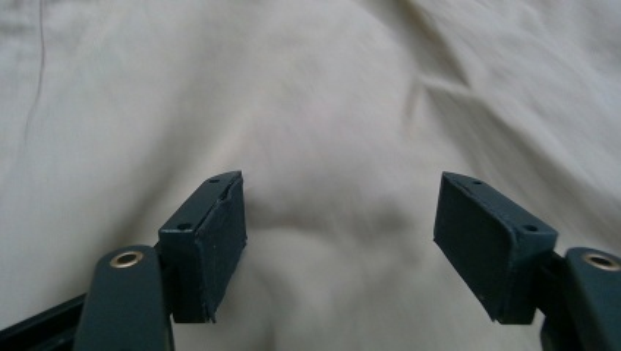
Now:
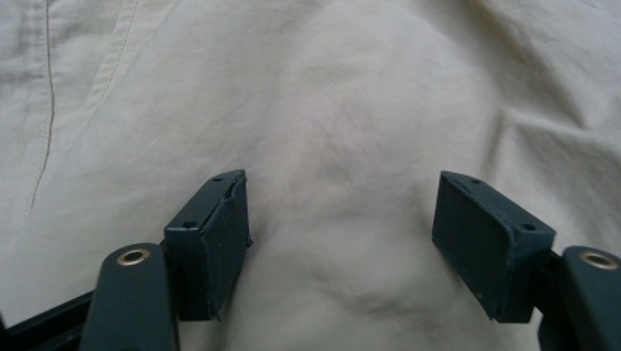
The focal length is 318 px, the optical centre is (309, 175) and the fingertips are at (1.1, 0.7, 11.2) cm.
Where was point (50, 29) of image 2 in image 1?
out of view
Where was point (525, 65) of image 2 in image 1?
[433, 43]
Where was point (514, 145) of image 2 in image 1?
[425, 103]
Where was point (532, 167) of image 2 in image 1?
[439, 121]
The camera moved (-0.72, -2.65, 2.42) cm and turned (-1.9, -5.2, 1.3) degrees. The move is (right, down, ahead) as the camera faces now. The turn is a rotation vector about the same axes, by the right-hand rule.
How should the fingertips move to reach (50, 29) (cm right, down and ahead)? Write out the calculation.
In image 1: out of view, so can't triangulate
Estimated depth: about 15.2 cm
Right of the camera = (x - centre x) * depth / focal length = (50 - 309) * 15.2 / 318 = -12.4 cm
Down from the camera = (y - centre y) * depth / focal length = (29 - 175) * 15.2 / 318 = -7.0 cm
From the fingertips = (right, down, depth) - fingertips = (-12.4, -7.0, 15.2) - (1.1, 0.7, 11.2) = (-13.5, -7.7, 4.0) cm
Between the fingers? no
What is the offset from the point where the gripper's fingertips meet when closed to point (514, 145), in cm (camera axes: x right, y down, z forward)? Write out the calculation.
In image 1: (425, 103)
Lens distortion: small
Without the rotation = (425, 103) rotated by (1.9, 5.2, -1.3) degrees = (458, 86)
Shift in y = 86 - 145 = -59 px
Pixels from centre = 86 - 175 = -89 px
Depth = (focal length * move down - pixels from centre * move ahead) / shift = (318 * (-2.65) - (-89) * 2.42) / (-59) = (-842.7 - (-215.38)) / (-59) = -627.32 / (-59) = 10.6 cm
Right of the camera = (x - centre x) * depth / focal length = (514 - 309) * 10.6 / 318 = 6.8 cm
Down from the camera = (y - centre y) * depth / focal length = (145 - 175) * 10.6 / 318 = -1.0 cm
From the fingertips = (right, down, depth) - fingertips = (6.8, -1.0, 10.6) - (1.1, 0.7, 11.2) = (5.7, -1.7, -0.6) cm
Between the fingers? no
